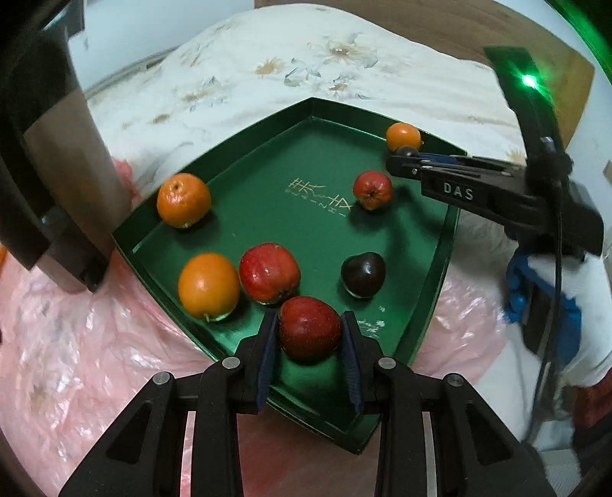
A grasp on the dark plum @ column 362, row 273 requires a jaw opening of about 3 cm.
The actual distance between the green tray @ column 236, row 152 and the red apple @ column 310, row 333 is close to 20 cm.
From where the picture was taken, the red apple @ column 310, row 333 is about 10 cm away.
